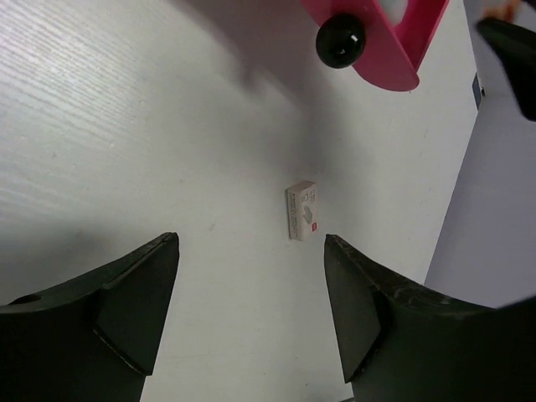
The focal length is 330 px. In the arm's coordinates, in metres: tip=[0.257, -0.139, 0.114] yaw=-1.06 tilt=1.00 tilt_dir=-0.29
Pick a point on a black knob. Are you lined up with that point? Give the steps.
Black knob: at (341, 38)
Spot straight below the gripper: (139, 202)
Offset right in the image ≈ 0.087 m
Offset up in the image ≈ 0.099 m
Image right, in the arm's axes = (cos(yaw), sin(yaw)) = (cos(-1.06), sin(-1.06)) = (0.489, -0.872)
Image up, in the arm's axes = (-sin(yaw), cos(yaw)) = (0.872, 0.489)
Move = offset right * image right + offset up * image up = 0.087 * (0.489, -0.872) + 0.099 * (0.872, 0.489) = (0.129, -0.027) m
Target = tip + move = (0.257, -0.139) + (0.129, -0.027) = (0.386, -0.166) m
Distance to move = sqrt(0.129^2 + (-0.027)^2) = 0.132 m
Lined up (within 0.02 m)? 0.132 >= 0.02, so no
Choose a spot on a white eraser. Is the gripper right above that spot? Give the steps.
White eraser: at (302, 203)
Spot straight below the gripper: (139, 202)
Offset right in the image ≈ 0.154 m
Offset up in the image ≈ -0.027 m
Image right, in the arm's axes = (cos(yaw), sin(yaw)) = (cos(-1.06), sin(-1.06)) = (0.489, -0.872)
Image up, in the arm's axes = (-sin(yaw), cos(yaw)) = (0.872, 0.489)
Move = offset right * image right + offset up * image up = 0.154 * (0.489, -0.872) + (-0.027) * (0.872, 0.489) = (0.052, -0.147) m
Target = tip + move = (0.257, -0.139) + (0.052, -0.147) = (0.309, -0.286) m
Distance to move = sqrt(0.052^2 + (-0.147)^2) = 0.156 m
Lined up (within 0.02 m)? 0.156 >= 0.02, so no
